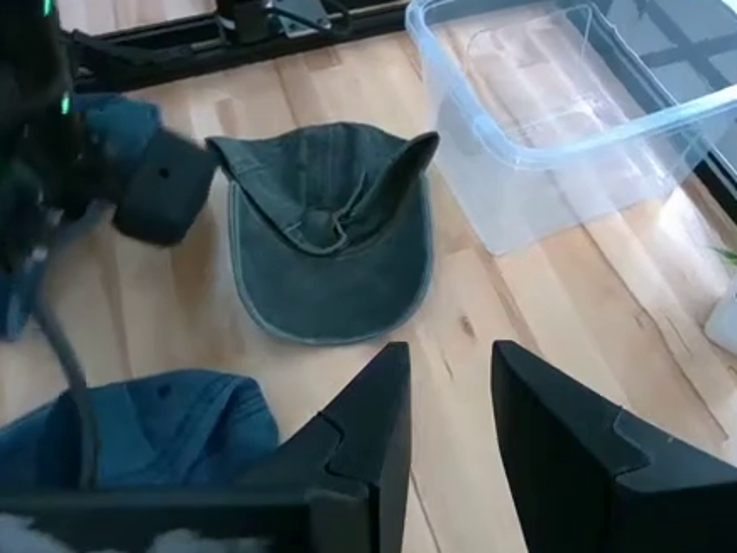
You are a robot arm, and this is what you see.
What's the depth to pixel column 382, row 535? Reply in plain English. It's roughly 2.6 inches from the lens.
How far is it from pixel column 161, row 474 over to pixel column 621, row 268? Reply in plain English. ~15.5 inches
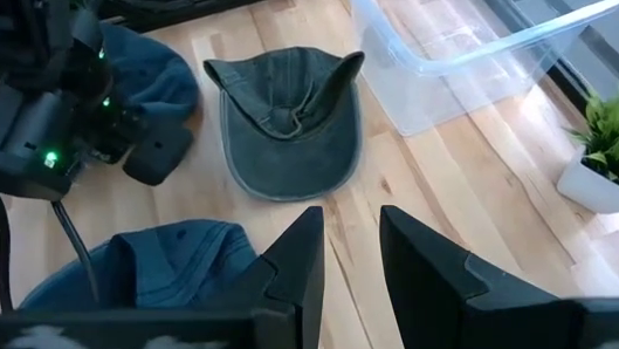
What's the depth to pixel column 435, row 200? Reply in plain English. It's roughly 17.1 inches from the lens.
How far is it from pixel column 365, row 221 over to pixel column 76, row 226? Reply in plain English. ~13.0 inches
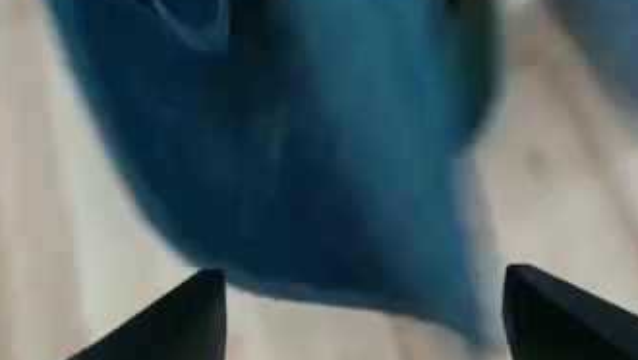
What's the depth to pixel column 14, row 322? Reply in plain English. It's roughly 15.2 inches from the lens.
How far is it from pixel column 561, row 353 over to pixel column 557, row 208? Reply in plain English. ~13.5 inches
